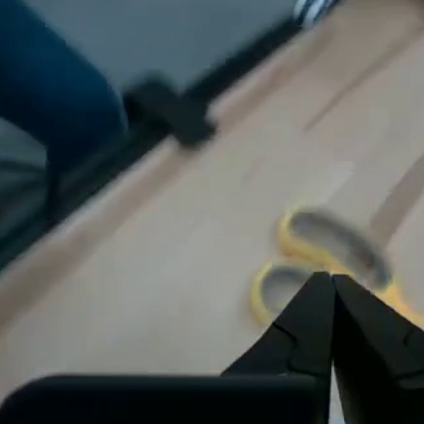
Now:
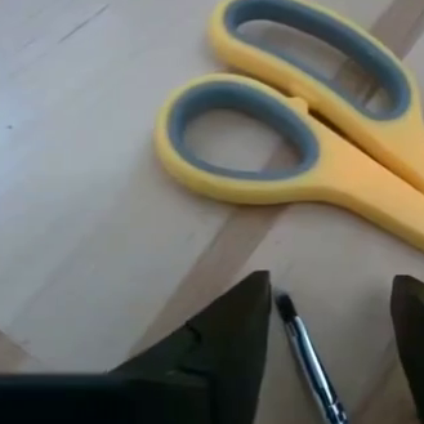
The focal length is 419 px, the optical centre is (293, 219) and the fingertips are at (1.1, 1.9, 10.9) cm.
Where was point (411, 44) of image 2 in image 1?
[391, 236]
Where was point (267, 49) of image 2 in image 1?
[310, 241]
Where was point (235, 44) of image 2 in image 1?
[293, 239]
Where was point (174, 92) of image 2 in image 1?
[261, 270]
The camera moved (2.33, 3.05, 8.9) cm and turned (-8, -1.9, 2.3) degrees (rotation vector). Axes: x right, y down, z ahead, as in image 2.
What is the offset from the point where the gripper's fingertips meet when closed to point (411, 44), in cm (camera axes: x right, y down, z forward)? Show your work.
Match in image 1: (391, 236)
Lens distortion: small
Without the rotation = (391, 236) rotated by (8, 1.9, -2.3) degrees = (406, 173)
Shift in y = 173 - 44 = 129 px
Pixels from centre = 173 - 219 = -46 px
Depth = (focal length * move down - pixels from centre * move ahead) / shift = (419 * 3.05 - (-46) * 8.9) / 129 = (1277.95 - (-409.4)) / 129 = 1687.35 / 129 = 13.1 cm
Right of the camera = (x - centre x) * depth / focal length = (411 - 293) * 13.1 / 419 = 3.7 cm
Down from the camera = (y - centre y) * depth / focal length = (44 - 219) * 13.1 / 419 = -5.5 cm
Offset = (right, down, depth) - fingertips = (3.7, -5.5, 13.1) - (1.1, 1.9, 10.9) = (2.6, -7.4, 2.2) cm
Between the fingers? no
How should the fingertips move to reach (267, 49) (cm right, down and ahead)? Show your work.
Match in image 1: (310, 241)
Lens distortion: small
Without the rotation = (310, 241) rotated by (8, 1.9, -2.3) degrees = (324, 181)
Shift in y = 181 - 49 = 132 px
Pixels from centre = 181 - 219 = -38 px
Depth = (focal length * move down - pixels from centre * move ahead) / shift = (419 * 3.05 - (-38) * 8.9) / 132 = (1277.95 - (-338.2)) / 132 = 1616.15 / 132 = 12.2 cm
Right of the camera = (x - centre x) * depth / focal length = (267 - 293) * 12.2 / 419 = -0.8 cm
Down from the camera = (y - centre y) * depth / focal length = (49 - 219) * 12.2 / 419 = -4.9 cm
Offset = (right, down, depth) - fingertips = (-0.8, -4.9, 12.2) - (1.1, 1.9, 10.9) = (-1.9, -6.8, 1.3) cm
Between the fingers? no
